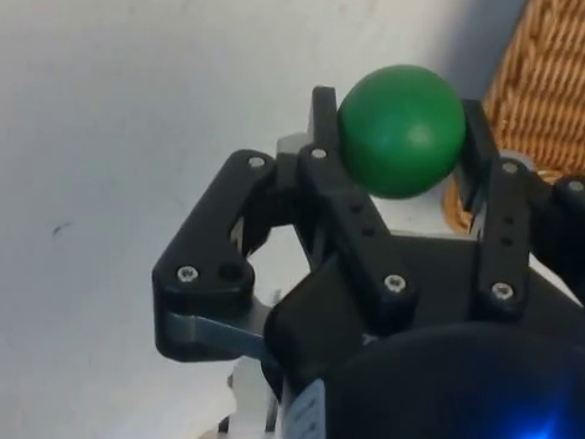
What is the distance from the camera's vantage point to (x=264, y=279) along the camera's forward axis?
1.707ft

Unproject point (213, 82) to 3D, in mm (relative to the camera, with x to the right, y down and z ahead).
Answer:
(-45, -78, 424)

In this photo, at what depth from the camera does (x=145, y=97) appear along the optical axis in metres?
0.427

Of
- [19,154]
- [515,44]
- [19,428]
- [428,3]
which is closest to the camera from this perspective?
[515,44]

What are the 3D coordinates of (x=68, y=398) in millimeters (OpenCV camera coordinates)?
(-176, 141, 583)

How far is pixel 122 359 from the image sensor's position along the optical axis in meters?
0.561

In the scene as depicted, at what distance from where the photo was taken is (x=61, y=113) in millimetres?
429

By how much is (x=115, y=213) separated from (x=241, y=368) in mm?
170

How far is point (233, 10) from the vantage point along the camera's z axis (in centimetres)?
39.9

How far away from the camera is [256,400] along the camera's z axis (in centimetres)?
59.6

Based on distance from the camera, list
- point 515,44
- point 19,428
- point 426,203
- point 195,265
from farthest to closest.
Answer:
point 19,428 → point 426,203 → point 515,44 → point 195,265

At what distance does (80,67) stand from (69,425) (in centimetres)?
32.1

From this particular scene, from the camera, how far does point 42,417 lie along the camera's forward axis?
59.4 cm

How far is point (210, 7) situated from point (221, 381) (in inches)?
12.05

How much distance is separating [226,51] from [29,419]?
356mm

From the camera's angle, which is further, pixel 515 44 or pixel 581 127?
pixel 581 127

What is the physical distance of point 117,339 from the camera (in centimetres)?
54.7

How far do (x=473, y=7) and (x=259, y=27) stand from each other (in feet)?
0.389

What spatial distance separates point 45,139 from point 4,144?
2.4cm

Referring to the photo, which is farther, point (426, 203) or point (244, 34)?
point (426, 203)

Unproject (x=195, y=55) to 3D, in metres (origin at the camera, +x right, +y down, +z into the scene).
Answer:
(-0.054, -0.092, 0.413)

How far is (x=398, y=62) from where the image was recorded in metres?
0.425

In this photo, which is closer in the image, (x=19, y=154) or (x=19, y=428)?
(x=19, y=154)
